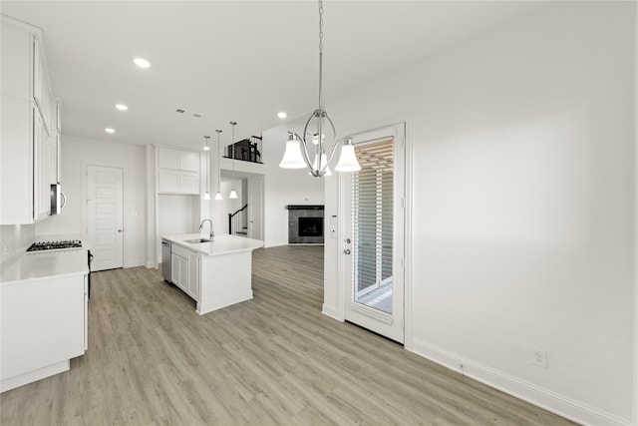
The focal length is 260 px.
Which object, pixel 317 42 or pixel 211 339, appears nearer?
pixel 317 42

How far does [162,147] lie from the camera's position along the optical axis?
19.4 feet

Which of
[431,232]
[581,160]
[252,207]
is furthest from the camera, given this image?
[252,207]

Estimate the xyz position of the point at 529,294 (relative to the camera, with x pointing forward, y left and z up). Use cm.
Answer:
(194, -160, -62)

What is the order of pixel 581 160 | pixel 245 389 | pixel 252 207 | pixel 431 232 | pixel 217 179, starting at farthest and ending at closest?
pixel 252 207 → pixel 217 179 → pixel 431 232 → pixel 245 389 → pixel 581 160

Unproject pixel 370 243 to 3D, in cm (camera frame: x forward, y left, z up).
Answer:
(299, -60, -36)

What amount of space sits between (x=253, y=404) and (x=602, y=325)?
2.45 meters

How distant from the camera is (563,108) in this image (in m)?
1.79

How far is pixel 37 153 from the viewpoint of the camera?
2.20m

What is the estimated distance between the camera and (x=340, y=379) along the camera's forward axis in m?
2.18

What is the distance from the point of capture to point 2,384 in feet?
6.66

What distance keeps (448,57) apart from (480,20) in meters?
0.37

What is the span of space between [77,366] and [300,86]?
142 inches

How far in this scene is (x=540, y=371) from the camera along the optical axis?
1.89 meters

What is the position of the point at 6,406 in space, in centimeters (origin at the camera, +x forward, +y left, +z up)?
(187, 229, -142)

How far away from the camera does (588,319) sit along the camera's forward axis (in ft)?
5.62

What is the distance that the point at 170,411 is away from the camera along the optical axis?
1.84 metres

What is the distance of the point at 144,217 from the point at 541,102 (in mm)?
7253

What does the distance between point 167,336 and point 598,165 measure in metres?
4.09

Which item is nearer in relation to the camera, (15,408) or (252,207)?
(15,408)

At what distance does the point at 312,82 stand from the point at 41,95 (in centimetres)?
259

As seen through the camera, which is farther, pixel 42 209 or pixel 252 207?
pixel 252 207

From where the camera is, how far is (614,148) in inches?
63.7
